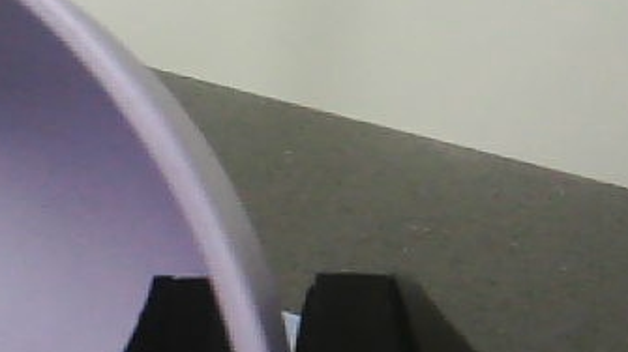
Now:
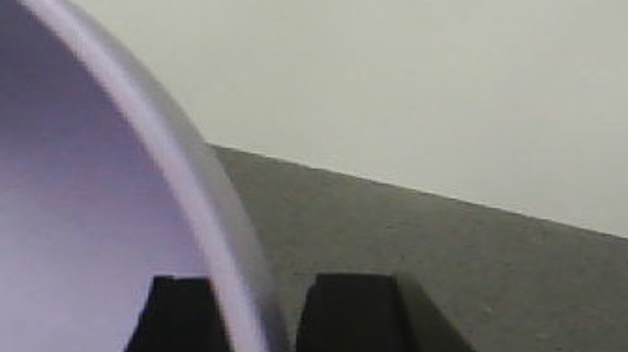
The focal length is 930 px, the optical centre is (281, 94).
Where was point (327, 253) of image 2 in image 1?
[368, 190]
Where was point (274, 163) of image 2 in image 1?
[319, 111]
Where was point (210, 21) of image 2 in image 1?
out of view
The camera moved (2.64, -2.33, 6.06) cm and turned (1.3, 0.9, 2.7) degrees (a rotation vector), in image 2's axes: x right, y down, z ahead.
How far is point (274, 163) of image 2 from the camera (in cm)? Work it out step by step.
In image 1: (319, 111)
Lens distortion: small
Without the rotation = (319, 111) rotated by (-1.3, -0.9, -2.7) degrees = (306, 131)
Disparity in x = 306 - 274 = 32 px
Pixels from centre = 306 - 281 = 25 px
Depth = (focal length × move right - pixels from centre × move ahead) / disparity = (930 × 2.64 - 25 × 6.06) / 32 = (2455.2 - 151.5) / 32 = 2303.7 / 32 = 72.0 cm
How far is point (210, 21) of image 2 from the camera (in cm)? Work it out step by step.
In image 1: out of view, so can't triangulate
Depth by eye ≈ 70.5 cm
